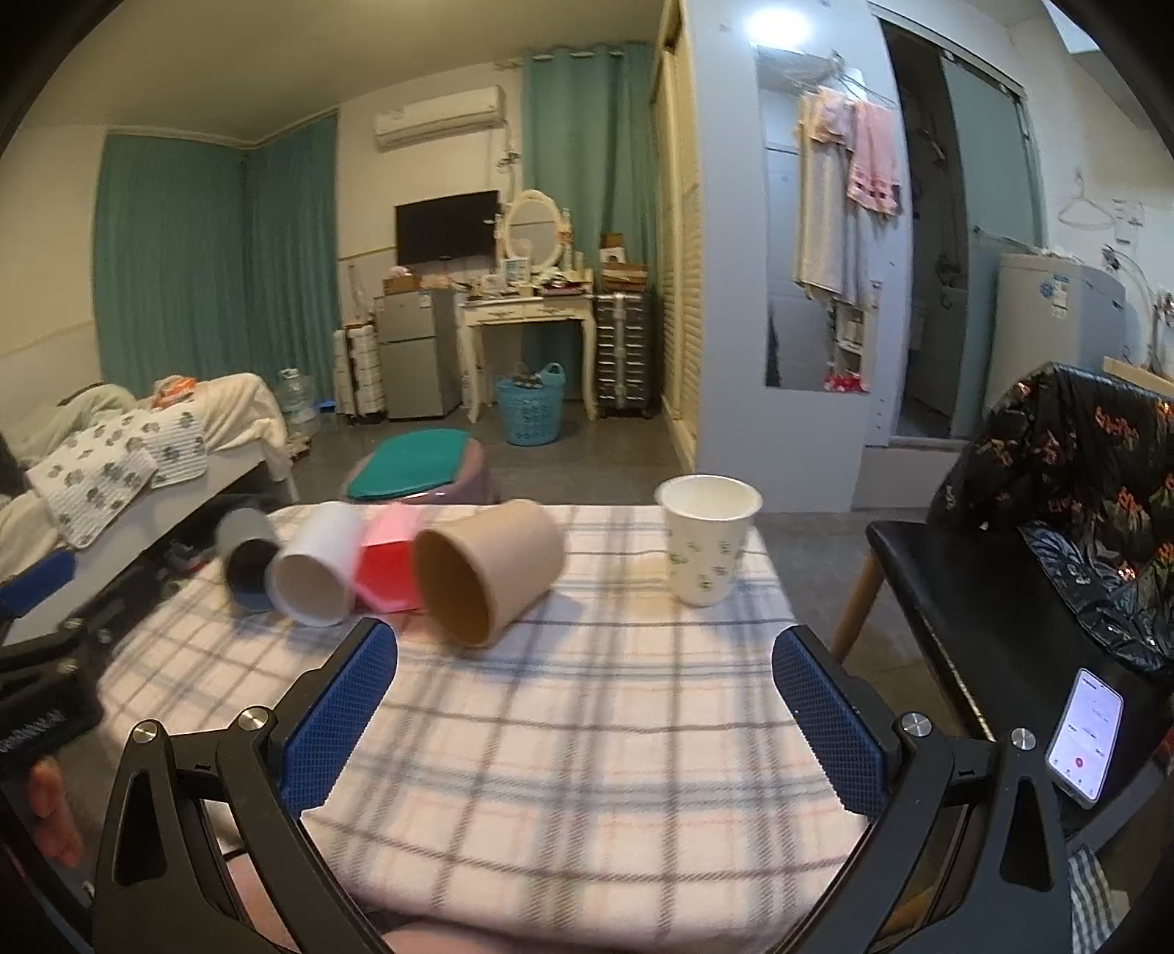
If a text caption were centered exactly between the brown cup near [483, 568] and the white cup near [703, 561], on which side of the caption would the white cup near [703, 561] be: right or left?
right

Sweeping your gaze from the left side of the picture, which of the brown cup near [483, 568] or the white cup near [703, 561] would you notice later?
the white cup

